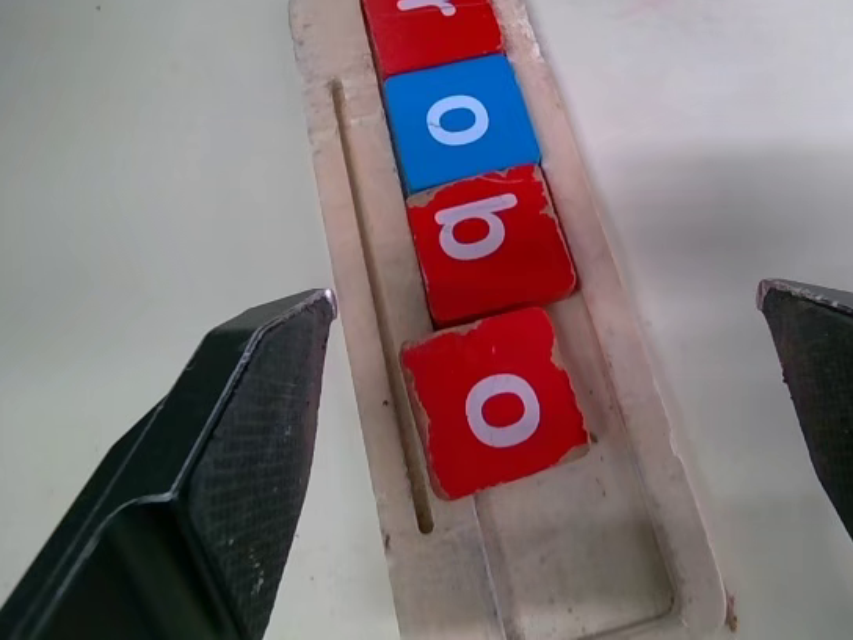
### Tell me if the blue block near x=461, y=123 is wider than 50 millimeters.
no

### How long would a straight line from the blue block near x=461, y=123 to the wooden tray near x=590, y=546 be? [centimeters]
~9.3 centimeters

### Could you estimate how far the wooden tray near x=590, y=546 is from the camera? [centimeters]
~11.4 centimeters

